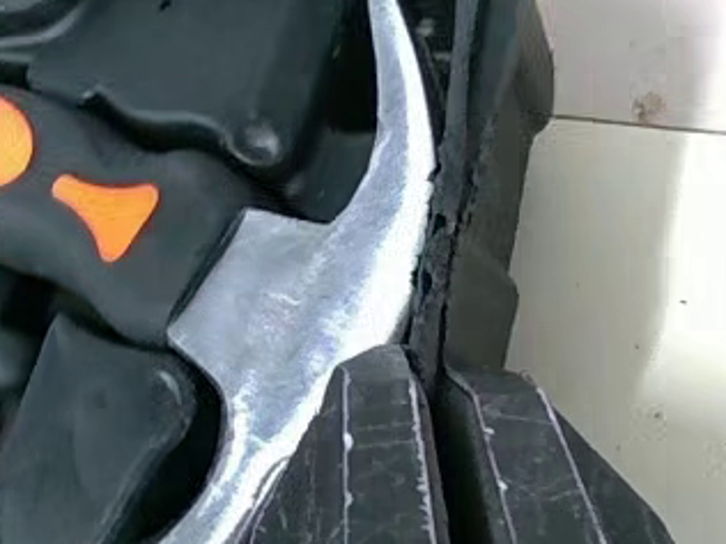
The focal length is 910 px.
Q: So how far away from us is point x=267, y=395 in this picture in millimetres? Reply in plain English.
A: From the viewpoint of this photo, point x=267, y=395 is 117 millimetres away.
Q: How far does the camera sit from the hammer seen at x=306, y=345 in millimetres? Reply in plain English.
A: Looking through the camera, the hammer seen at x=306, y=345 is about 116 millimetres away.
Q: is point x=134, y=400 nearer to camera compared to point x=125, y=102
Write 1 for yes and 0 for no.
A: 1
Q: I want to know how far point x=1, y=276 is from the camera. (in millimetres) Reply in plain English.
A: Seen from the camera, point x=1, y=276 lies at a depth of 161 millimetres.
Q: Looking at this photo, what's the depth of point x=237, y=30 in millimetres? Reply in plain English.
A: The picture puts point x=237, y=30 at a depth of 151 millimetres.
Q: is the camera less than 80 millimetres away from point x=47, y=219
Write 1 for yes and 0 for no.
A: 0
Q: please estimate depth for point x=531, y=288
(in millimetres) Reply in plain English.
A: The camera is separated from point x=531, y=288 by 138 millimetres.
